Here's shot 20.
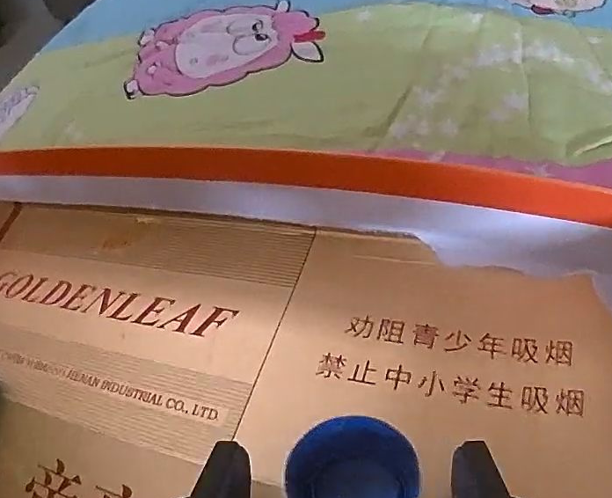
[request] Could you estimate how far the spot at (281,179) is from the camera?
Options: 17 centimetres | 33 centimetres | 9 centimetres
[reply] 17 centimetres
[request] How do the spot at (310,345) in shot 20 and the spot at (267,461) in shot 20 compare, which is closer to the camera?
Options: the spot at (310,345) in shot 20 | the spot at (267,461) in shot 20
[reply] the spot at (267,461) in shot 20
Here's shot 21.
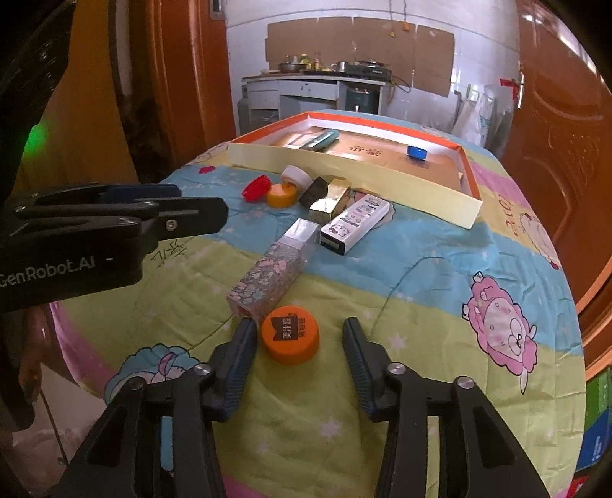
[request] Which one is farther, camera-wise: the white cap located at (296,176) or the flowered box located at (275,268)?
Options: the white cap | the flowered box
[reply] the white cap
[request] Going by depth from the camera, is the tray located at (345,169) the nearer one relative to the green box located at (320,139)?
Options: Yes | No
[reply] Yes
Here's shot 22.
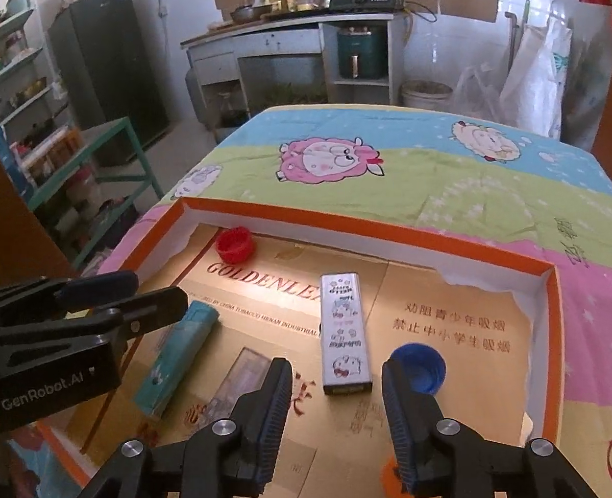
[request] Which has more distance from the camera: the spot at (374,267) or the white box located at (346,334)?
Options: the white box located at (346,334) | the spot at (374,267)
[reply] the spot at (374,267)
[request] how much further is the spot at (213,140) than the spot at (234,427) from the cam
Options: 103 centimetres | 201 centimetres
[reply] 201 centimetres
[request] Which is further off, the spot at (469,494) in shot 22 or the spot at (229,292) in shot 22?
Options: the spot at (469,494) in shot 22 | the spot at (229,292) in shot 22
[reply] the spot at (229,292) in shot 22
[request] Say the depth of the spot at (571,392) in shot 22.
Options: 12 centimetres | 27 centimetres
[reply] 12 centimetres
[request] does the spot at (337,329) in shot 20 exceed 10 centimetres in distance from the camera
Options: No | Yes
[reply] Yes
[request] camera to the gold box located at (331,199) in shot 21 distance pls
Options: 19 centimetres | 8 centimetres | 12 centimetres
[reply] 19 centimetres
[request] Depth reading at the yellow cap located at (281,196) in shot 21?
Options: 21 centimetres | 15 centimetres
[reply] 21 centimetres
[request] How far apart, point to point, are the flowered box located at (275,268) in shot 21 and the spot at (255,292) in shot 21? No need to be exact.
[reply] 2 centimetres
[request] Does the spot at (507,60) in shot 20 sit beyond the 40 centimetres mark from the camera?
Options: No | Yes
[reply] No
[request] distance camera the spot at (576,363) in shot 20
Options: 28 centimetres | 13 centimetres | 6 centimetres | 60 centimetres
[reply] 13 centimetres
